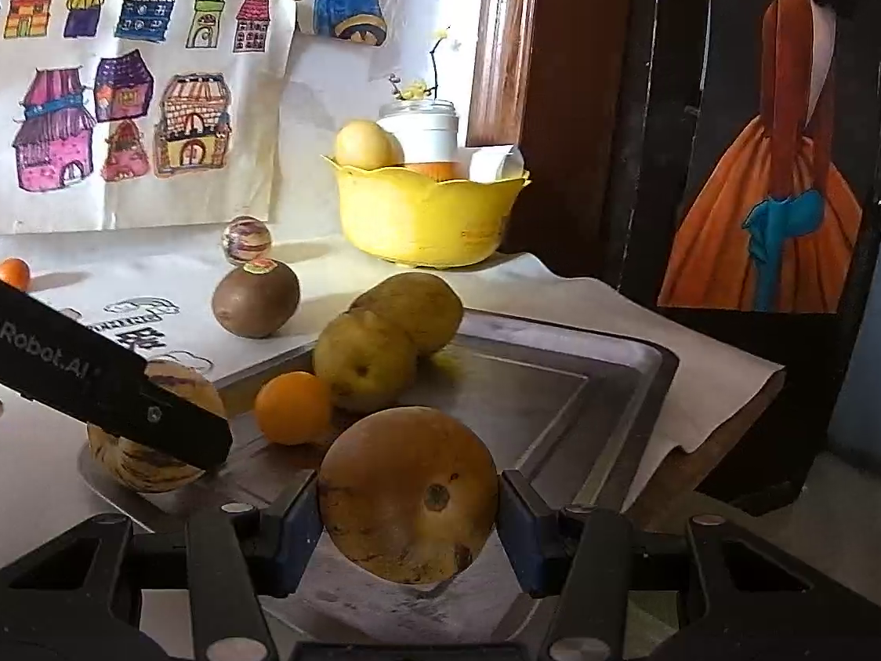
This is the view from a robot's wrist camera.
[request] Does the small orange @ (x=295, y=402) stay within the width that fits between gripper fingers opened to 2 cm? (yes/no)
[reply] No
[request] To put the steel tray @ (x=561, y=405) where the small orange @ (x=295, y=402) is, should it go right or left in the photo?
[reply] Left
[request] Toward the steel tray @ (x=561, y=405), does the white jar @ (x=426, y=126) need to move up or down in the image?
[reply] Down
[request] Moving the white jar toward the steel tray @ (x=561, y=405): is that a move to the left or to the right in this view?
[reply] Right
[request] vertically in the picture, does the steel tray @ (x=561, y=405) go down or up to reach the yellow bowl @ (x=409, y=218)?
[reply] Up
